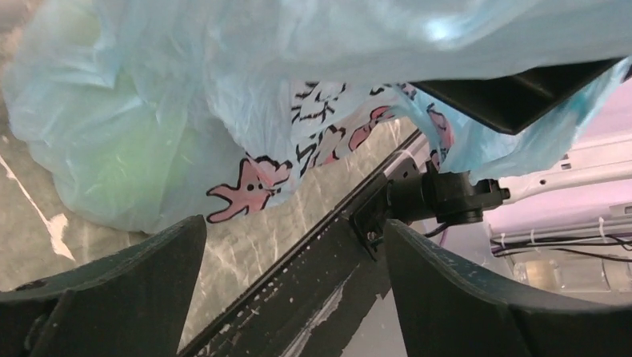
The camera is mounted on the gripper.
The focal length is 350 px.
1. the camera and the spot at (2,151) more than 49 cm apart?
No.
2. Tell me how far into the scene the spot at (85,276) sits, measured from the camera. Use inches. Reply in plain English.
The camera sees the spot at (85,276) at a depth of 3.1 in.
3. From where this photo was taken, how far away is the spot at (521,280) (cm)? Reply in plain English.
From where the picture was taken, the spot at (521,280) is about 78.2 cm away.
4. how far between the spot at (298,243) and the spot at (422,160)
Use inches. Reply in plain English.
Measured in 3D, the distance from the spot at (298,243) to the spot at (422,160) is 12.5 in.
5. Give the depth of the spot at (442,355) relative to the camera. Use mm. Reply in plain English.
Along the camera's viewing axis, the spot at (442,355) is 80 mm out.
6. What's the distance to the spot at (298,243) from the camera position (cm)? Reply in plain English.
Seen from the camera, the spot at (298,243) lies at a depth of 37.2 cm.
